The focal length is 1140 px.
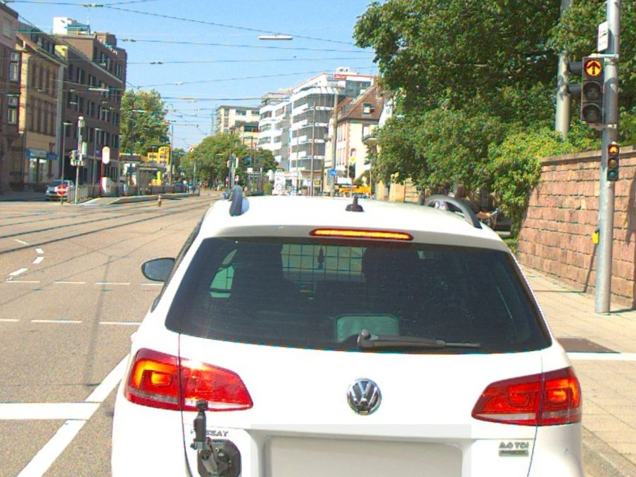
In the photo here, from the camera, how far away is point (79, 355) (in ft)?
32.1

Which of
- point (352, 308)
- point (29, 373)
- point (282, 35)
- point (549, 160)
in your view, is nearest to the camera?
point (352, 308)

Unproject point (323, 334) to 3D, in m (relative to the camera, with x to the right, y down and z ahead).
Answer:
(0.02, 0.28, 3.55)

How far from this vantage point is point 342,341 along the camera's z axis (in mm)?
3679

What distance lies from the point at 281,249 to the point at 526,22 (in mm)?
23058

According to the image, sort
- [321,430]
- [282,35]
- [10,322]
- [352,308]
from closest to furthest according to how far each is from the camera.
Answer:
[321,430], [352,308], [10,322], [282,35]

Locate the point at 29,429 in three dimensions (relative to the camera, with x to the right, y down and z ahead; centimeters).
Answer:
(-173, 109, 683)

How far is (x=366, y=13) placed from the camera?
27.7 meters

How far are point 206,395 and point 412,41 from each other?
74.1 ft

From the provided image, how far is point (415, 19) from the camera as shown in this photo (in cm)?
2571

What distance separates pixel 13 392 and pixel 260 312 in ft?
15.8

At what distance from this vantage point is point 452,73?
2928cm

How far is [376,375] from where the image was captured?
3589mm

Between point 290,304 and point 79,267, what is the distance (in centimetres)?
1616

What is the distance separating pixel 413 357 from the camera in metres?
3.62

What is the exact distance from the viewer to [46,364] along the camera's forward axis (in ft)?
30.2

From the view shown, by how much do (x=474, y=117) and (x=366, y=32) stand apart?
1133 centimetres

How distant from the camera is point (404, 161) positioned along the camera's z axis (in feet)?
172

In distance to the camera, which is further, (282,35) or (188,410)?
(282,35)

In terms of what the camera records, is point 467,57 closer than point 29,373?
No

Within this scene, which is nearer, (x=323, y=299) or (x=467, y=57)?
(x=323, y=299)

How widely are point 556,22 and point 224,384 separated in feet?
81.3

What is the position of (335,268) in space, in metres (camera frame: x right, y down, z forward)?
(0.06, 0.10, 3.86)
